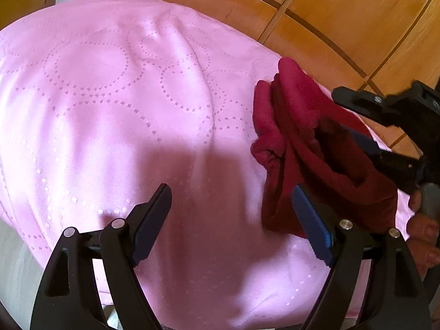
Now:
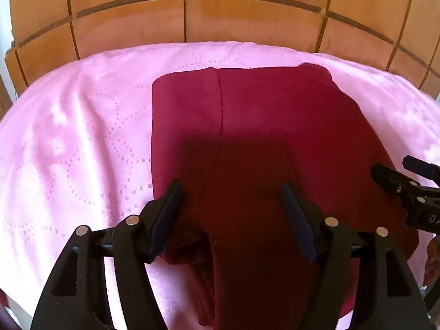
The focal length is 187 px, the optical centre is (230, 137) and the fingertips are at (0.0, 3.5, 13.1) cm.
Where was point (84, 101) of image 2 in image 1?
[182, 36]
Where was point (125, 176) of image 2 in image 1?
[218, 106]
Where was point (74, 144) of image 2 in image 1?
[168, 59]
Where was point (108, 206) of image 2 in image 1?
[209, 117]
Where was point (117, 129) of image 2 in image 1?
[209, 72]
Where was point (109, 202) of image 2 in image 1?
[210, 115]
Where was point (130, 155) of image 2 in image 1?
[223, 95]
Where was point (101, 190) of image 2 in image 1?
[201, 104]
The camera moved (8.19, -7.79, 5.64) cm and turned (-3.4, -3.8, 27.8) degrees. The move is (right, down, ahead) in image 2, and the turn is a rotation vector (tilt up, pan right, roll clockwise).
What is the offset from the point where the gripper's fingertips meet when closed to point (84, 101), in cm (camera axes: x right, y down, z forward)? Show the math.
Match in image 1: (182, 36)
Lens distortion: too large to triangulate
Depth by eye: about 21.4 cm
Right of the camera: about -22.2 cm
Down from the camera: about -5.4 cm
Offset = (right, down, depth) - fingertips = (-22.2, -5.4, 21.4) - (0.0, 3.5, 13.1) = (-22.2, -8.9, 8.3) cm
Between the fingers? no
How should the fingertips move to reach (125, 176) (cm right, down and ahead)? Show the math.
Match in image 1: (218, 106)
Lens distortion: too large to triangulate
Depth by eye: about 15.3 cm
Right of the camera: about -9.9 cm
Down from the camera: about 3.7 cm
Offset = (right, down, depth) - fingertips = (-9.9, 3.7, 15.3) - (0.0, 3.5, 13.1) = (-9.9, 0.2, 2.2) cm
Between the fingers? no
